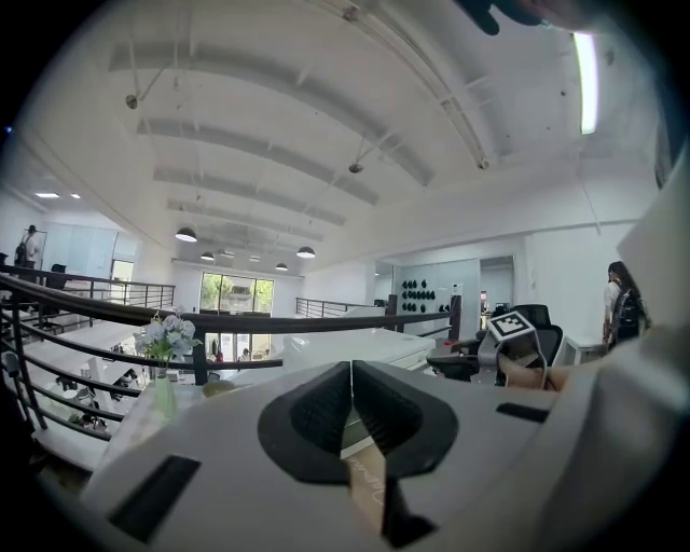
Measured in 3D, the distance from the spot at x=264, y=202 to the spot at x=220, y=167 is 1.3 meters.
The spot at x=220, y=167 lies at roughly 2.6 meters from the camera.
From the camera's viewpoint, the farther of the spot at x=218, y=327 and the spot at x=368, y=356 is the spot at x=218, y=327.
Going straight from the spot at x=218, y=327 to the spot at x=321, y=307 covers 5.1 meters.
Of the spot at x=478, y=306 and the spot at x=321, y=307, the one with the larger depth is the spot at x=321, y=307.
